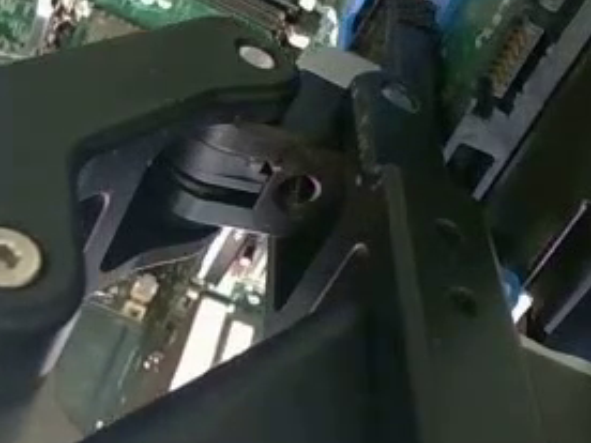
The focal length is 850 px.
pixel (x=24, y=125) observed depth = 0.083 meters.
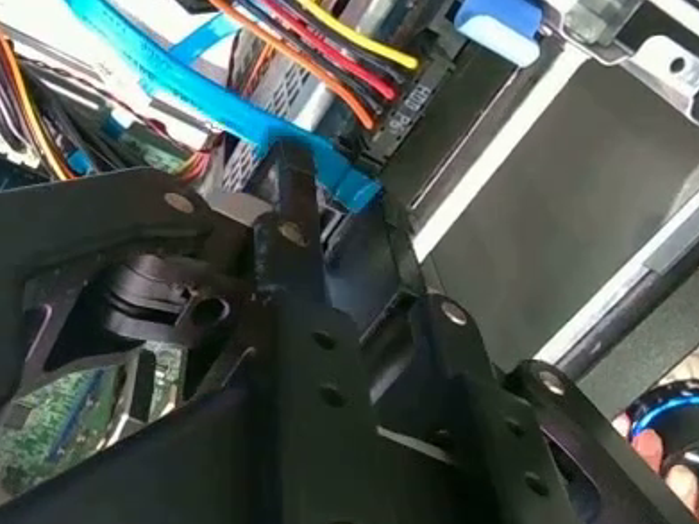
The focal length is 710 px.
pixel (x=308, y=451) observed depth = 0.072 meters.
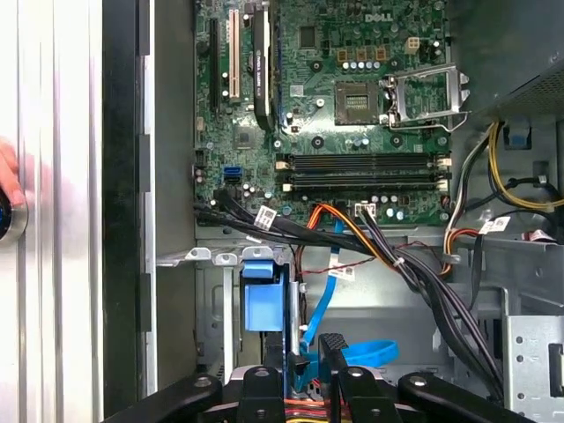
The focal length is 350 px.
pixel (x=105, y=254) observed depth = 0.184 meters.
